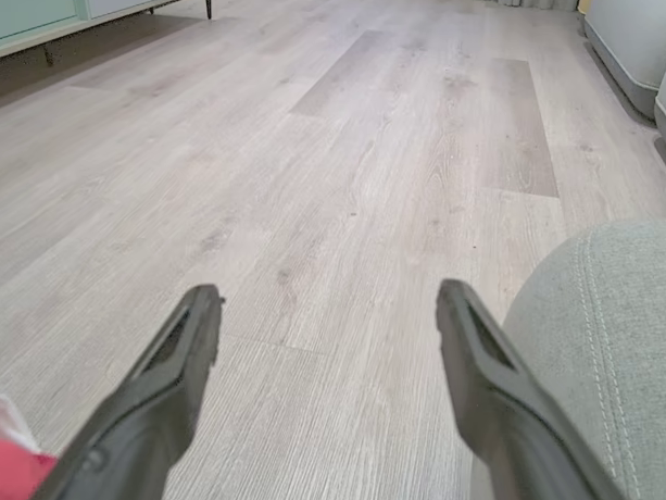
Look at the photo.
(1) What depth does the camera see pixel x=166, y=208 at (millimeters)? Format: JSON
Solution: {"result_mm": 1086}
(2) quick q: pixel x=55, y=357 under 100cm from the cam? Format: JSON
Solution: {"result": true}
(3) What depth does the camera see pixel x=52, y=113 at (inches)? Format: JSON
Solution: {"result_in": 58.2}
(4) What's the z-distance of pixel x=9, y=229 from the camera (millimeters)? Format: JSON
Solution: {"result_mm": 993}
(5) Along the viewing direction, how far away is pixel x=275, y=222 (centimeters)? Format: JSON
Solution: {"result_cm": 105.4}
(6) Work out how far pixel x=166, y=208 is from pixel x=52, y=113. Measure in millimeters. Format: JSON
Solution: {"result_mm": 669}
